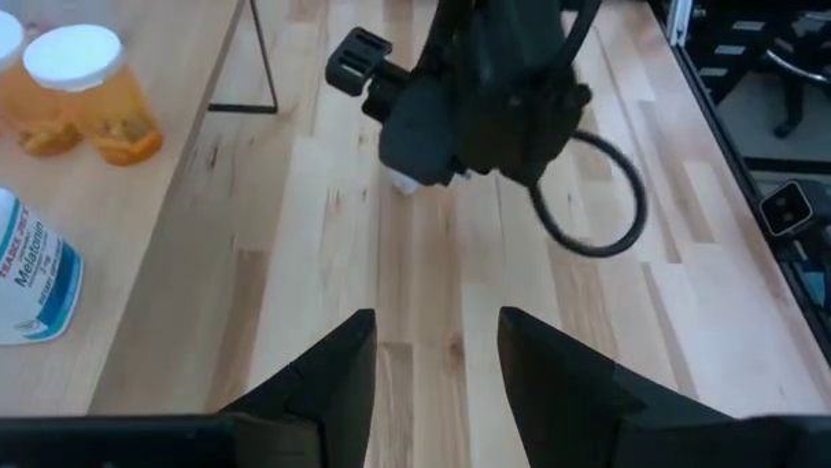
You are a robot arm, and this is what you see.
Q1. lateral/vertical alignment correction for the orange bottle at x=73, y=56
A: right by 17.5 centimetres, up by 7.2 centimetres
B: right by 17.5 centimetres, down by 7.2 centimetres
C: left by 17.5 centimetres, down by 7.2 centimetres
D: left by 17.5 centimetres, up by 7.2 centimetres
A1. D

Q2. how far r the fingers from the white bottle at x=18, y=268
A: 18.3 centimetres
B: 30.8 centimetres
A2. A

Q3. Distance the end effector must still advance to draw level with the orange bottle at x=73, y=56?
A: 2.4 centimetres
B: 8.0 centimetres
C: 14.7 centimetres
D: 4.3 centimetres
A3. C

